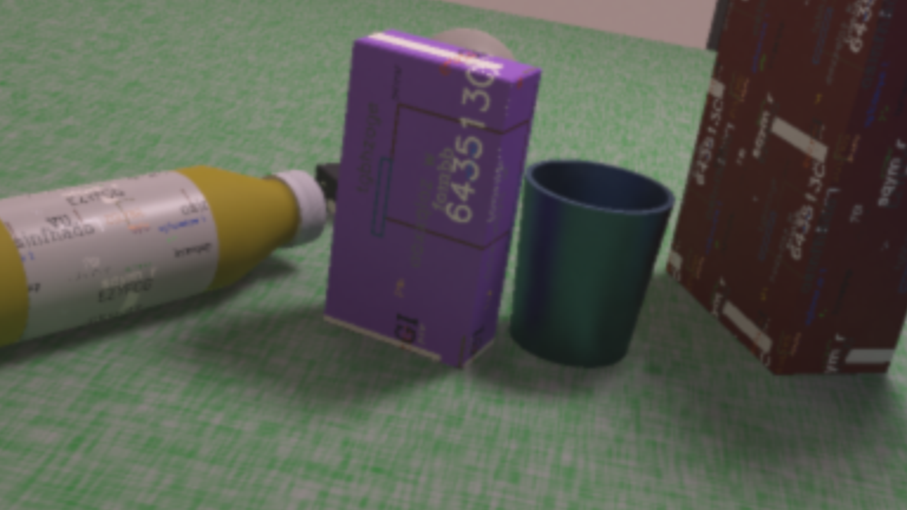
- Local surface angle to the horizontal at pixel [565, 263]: 86 deg
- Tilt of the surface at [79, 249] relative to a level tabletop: 57 deg
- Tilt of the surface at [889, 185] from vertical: 0 deg
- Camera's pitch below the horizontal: 22 deg
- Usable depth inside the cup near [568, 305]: 62 mm
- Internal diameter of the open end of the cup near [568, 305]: 51 mm
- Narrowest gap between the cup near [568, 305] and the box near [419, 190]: 5 mm
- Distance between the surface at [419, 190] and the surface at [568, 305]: 69 mm
